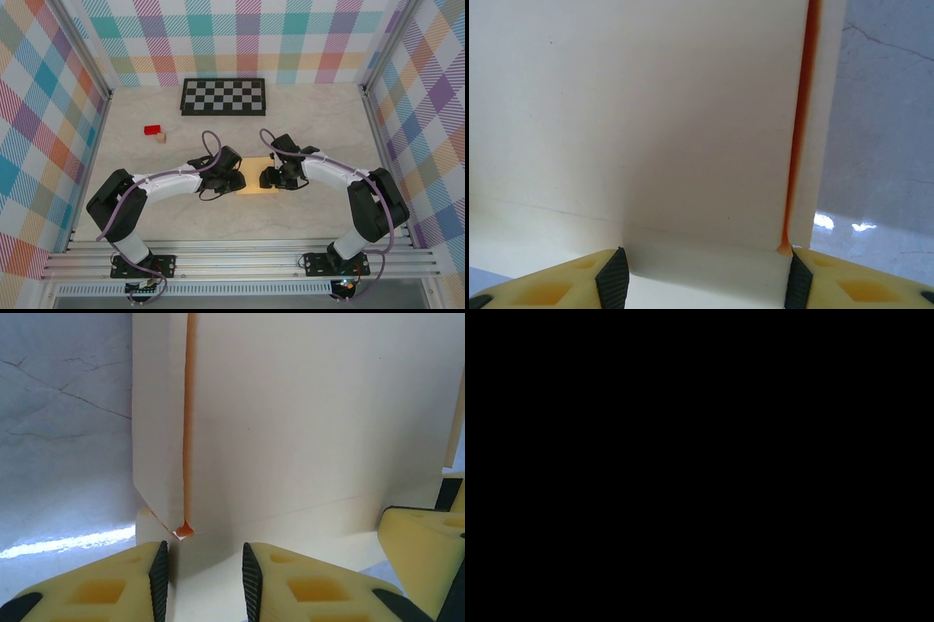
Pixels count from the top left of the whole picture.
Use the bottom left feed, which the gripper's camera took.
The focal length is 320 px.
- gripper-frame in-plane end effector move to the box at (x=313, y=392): right 3.5 cm, up 4.1 cm
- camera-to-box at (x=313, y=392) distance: 10.3 cm
